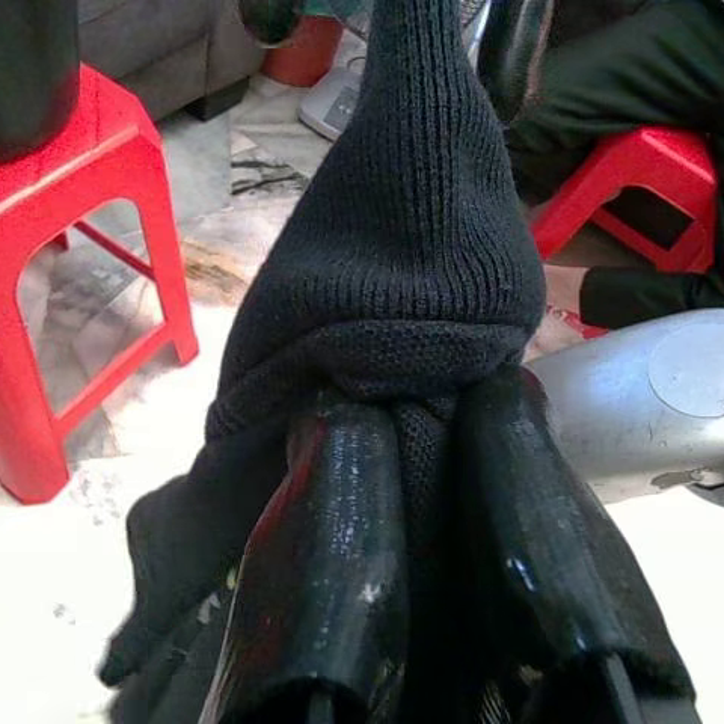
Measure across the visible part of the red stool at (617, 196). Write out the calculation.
Real size: about 22.9 cm
Opposite edges: (557, 193), (714, 201)
Size in the image = sqrt((714 - 557)^2 + (201 - 193)^2) = 157 px
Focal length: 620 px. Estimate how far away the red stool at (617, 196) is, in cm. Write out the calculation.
Depth = focal length * real size / size in the image = 620 * 22.9 / 157 = 90.4 cm
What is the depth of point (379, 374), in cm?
7.8
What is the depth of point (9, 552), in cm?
73.5
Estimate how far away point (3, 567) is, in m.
0.72
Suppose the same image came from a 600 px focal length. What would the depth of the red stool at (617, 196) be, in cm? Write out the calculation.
Depth = focal length * real size / size in the image = 600 * 22.9 / 157 = 87.5 cm
